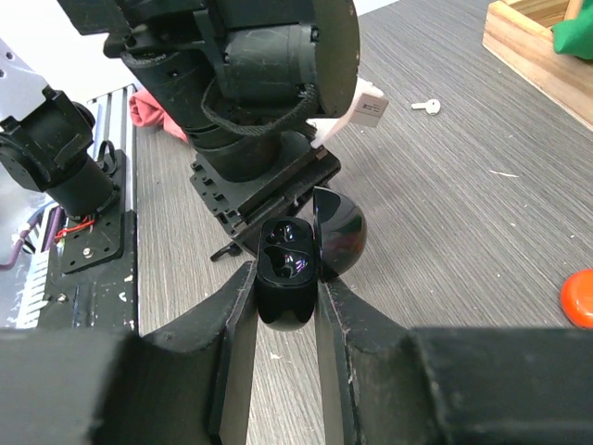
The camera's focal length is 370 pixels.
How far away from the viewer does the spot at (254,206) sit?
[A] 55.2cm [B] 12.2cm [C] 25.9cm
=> C
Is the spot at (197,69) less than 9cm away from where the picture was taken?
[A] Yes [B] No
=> B
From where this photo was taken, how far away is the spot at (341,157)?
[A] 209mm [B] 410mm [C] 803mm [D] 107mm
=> B
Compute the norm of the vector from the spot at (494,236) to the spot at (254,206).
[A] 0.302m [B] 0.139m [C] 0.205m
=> C
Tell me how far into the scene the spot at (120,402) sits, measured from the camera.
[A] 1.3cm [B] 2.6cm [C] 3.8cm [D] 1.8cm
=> C
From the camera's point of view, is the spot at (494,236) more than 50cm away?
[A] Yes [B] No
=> B
